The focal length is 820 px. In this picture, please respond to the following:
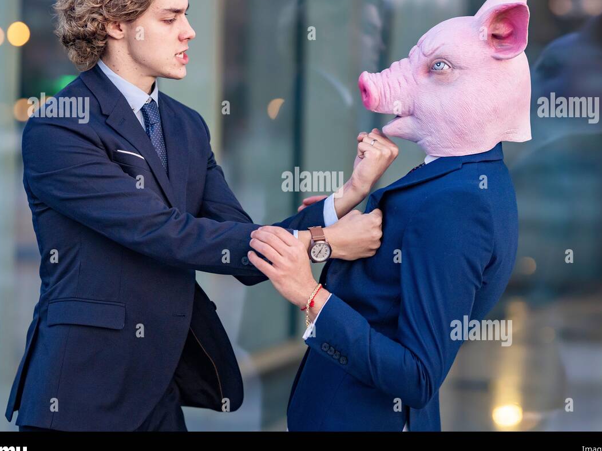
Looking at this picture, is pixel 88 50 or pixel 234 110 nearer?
pixel 88 50

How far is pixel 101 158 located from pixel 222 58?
98.2 inches

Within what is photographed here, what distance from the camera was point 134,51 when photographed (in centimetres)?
220

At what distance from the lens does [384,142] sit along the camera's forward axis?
207 cm

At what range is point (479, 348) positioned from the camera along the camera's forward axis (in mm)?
5533

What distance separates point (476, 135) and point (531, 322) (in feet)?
12.1

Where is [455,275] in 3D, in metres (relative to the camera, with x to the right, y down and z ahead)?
(0.33, 0.11, 1.76)

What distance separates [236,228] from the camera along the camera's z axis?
83.9 inches

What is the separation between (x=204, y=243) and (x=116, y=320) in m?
0.30

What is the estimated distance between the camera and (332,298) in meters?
1.87

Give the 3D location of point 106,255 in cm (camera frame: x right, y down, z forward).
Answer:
(-51, 8, 214)

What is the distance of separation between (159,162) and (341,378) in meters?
0.75

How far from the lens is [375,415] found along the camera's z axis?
197 cm

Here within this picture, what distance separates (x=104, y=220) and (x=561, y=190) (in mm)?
3924

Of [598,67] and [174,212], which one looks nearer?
[174,212]

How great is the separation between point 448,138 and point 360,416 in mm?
700

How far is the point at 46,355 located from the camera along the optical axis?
213 cm

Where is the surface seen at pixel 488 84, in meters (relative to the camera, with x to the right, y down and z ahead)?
(0.43, -0.32, 1.85)

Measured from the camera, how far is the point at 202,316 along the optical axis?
7.75ft

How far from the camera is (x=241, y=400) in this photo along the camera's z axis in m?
2.42
